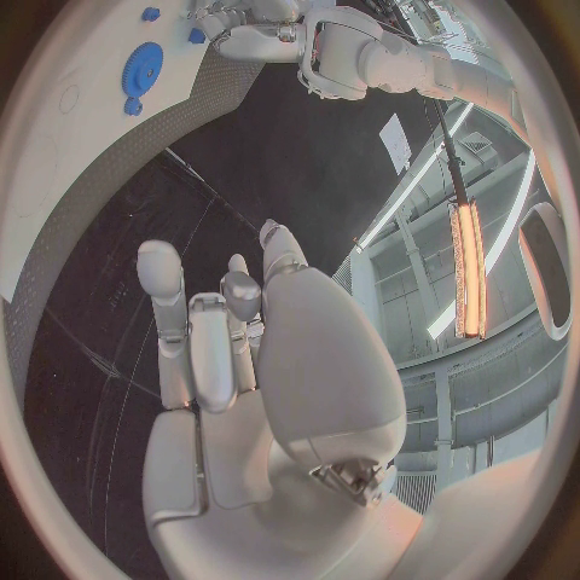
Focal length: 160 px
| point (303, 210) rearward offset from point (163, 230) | 37.4 centimetres |
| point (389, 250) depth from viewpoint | 275.9 centimetres |
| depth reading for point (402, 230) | 230.2 centimetres |
